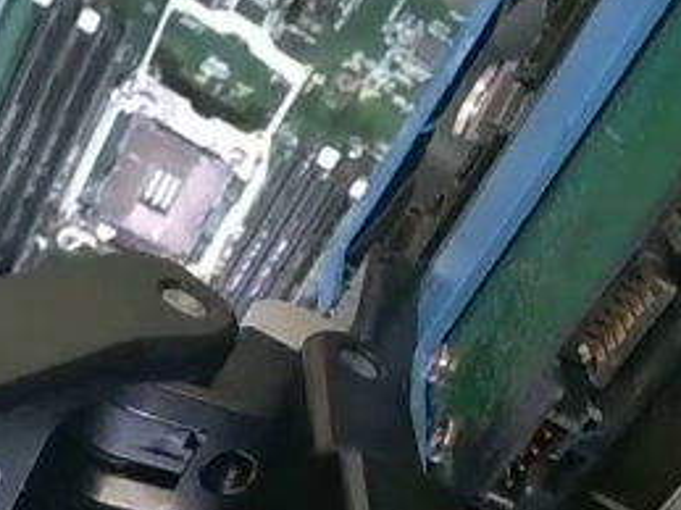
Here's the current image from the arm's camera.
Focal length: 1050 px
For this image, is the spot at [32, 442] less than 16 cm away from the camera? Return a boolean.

True

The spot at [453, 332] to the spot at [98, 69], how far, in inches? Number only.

15.5

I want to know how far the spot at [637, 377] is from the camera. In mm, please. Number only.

104

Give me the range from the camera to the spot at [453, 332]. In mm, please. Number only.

130

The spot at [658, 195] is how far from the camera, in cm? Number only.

10.3

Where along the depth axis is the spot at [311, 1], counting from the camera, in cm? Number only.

47.8

